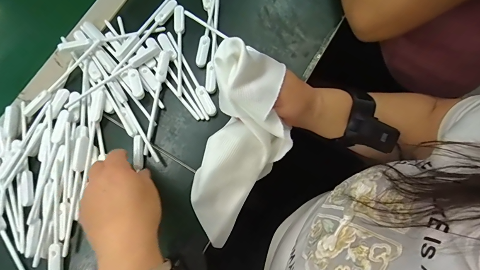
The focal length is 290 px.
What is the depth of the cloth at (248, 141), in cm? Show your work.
Endpoints: (252, 47), (216, 247)
Actual span ≈ 23.9 cm
Apparent span = √((252 − 216)² + (247 − 47)²) = 203 px
Depth = focal length × actual span ÷ apparent span = 290 × 23.9 ÷ 203 = 34.1 cm
